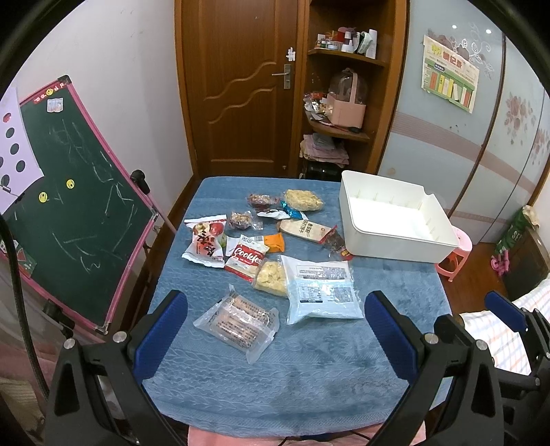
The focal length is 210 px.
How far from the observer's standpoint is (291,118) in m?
1.467

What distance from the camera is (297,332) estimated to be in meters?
0.357

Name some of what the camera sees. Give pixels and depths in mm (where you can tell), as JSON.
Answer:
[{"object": "white box", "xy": [395, 215], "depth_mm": 589}, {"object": "green chalkboard", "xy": [74, 206]}, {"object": "wooden shelf", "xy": [339, 132], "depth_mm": 996}, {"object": "pale blue pack", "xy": [321, 289], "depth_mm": 383}, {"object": "brown door", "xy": [237, 86], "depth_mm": 1287}]

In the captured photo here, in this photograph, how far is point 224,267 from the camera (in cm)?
44.5

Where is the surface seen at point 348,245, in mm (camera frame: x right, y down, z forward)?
(177, 32, 477)

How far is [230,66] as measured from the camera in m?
1.164

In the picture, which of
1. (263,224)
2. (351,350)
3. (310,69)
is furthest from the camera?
(310,69)

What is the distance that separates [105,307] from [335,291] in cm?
61.5

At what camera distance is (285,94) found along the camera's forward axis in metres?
1.321

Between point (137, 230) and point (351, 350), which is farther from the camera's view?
point (137, 230)

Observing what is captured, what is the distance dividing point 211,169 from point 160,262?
1.035 metres

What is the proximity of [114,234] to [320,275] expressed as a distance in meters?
0.597

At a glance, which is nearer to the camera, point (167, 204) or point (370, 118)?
point (370, 118)

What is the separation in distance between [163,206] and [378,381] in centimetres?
139.2

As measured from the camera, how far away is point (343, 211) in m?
0.544

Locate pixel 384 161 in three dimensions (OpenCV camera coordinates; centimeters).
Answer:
(61.3, -38.9, 100.3)

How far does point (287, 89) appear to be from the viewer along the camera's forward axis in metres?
1.291

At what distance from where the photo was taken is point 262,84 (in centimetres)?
127.5
